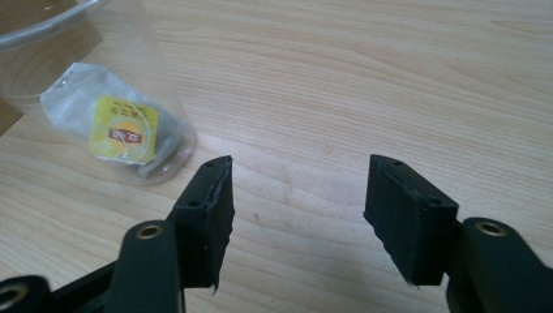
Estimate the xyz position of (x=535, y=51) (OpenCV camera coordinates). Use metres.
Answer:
(0.167, -0.068, 0.182)

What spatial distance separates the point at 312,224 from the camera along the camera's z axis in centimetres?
13.5

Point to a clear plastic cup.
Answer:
[85,90]

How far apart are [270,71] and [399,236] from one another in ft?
0.487

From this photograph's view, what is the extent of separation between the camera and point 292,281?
0.123m

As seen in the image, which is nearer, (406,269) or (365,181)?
(406,269)

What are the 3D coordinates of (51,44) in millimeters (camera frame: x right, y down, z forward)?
(-170, -84, 213)

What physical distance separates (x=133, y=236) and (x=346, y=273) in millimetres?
92

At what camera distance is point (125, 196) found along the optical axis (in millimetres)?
154

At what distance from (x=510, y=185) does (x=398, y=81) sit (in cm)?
8.3

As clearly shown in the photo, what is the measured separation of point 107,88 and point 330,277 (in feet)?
0.455

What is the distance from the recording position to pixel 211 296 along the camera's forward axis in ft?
0.402

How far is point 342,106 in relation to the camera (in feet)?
0.567

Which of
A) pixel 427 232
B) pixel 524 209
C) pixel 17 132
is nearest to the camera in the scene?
pixel 427 232

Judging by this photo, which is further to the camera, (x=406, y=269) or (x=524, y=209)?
(x=524, y=209)

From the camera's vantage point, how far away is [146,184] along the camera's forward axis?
6.09 inches

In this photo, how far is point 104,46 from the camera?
230 mm

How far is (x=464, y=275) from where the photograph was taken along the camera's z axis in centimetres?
6.2
